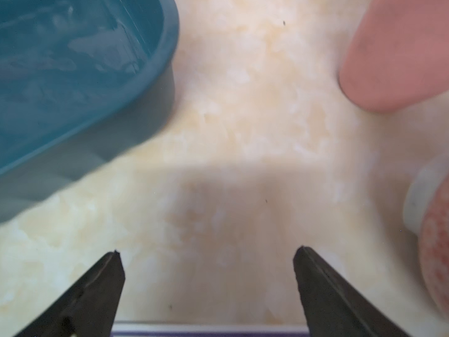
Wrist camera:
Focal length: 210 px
Q: I want to point straight at the dark teal plastic tub at <47, 45>. In my camera view, up or down?
1: down 2: up
A: 2
Q: how much left or right till im lined up with the dark teal plastic tub at <47, 45>
1: left by 6.1 inches 2: right by 6.1 inches
A: 1
Q: What is the depth gap between the gripper fingertips and the dark teal plastic tub at <47, 45>, along the approach direction only?
1: 6.0 inches 2: 4.0 inches
A: 1
